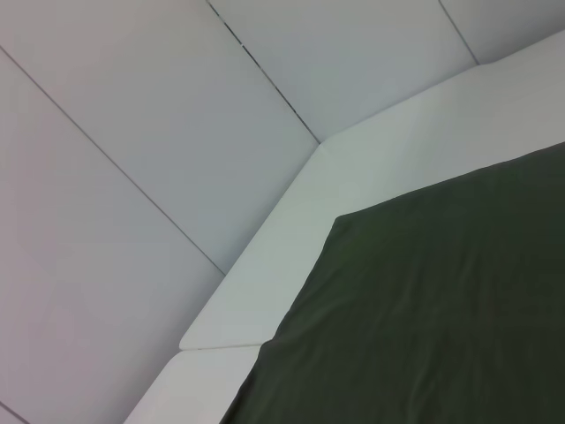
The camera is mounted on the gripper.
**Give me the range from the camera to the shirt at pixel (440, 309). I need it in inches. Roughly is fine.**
Somewhere near 20 in.

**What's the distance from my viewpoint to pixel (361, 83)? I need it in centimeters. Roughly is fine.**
Depth: 104 cm.

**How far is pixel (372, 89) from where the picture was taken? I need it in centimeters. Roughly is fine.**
Approximately 104 cm.

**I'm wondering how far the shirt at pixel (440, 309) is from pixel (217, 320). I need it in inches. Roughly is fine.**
My estimate is 17 in.

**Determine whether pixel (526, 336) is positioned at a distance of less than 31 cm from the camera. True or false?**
False

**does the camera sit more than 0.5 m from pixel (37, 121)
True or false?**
True

